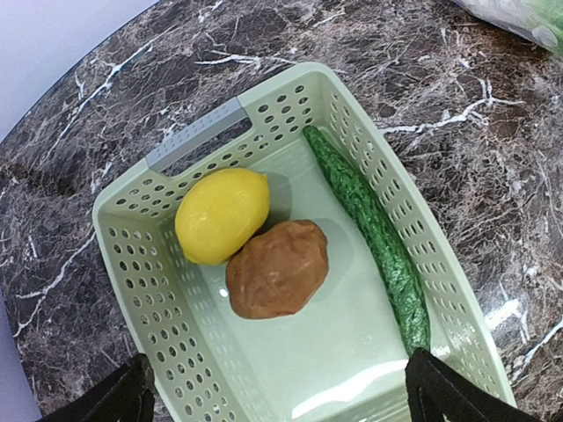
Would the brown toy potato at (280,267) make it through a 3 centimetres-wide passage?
No.
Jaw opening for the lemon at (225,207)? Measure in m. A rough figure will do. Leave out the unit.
0.06
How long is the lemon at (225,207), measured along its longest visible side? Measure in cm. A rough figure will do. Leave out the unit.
8
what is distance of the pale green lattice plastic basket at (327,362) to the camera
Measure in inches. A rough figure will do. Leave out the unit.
9
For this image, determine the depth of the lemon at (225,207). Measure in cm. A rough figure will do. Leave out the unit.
22
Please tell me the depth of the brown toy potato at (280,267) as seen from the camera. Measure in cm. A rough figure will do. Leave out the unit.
20
